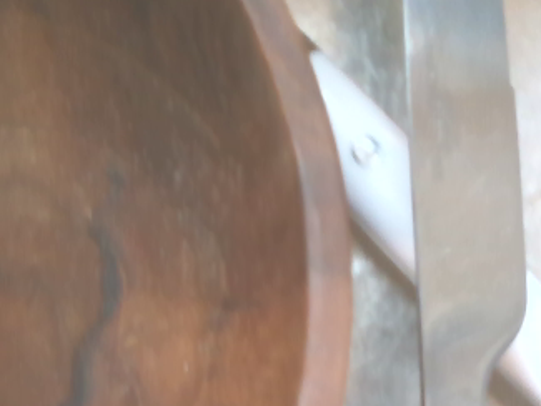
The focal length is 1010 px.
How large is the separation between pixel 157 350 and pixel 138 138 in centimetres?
3.6

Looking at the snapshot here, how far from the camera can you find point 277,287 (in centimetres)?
14.4

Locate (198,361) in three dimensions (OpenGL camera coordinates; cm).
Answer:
(-1.2, -2.6, -16.3)

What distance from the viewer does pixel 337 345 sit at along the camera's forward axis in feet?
0.436

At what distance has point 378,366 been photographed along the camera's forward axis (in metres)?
0.188

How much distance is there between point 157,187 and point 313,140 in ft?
0.139

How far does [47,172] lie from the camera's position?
17.6cm

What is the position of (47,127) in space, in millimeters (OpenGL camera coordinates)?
(-39, 13, -176)

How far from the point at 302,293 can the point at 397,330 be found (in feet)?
0.195

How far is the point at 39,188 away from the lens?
0.579 feet

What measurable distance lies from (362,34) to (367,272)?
0.044 meters

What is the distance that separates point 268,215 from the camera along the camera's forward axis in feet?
0.476

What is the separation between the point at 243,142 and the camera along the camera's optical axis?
0.486 ft

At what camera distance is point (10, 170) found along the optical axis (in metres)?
0.177

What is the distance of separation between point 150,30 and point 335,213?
46mm

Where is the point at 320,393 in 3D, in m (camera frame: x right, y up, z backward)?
(0.007, -0.025, -0.132)

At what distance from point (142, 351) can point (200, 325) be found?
13 mm

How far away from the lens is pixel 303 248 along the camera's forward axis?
134 millimetres
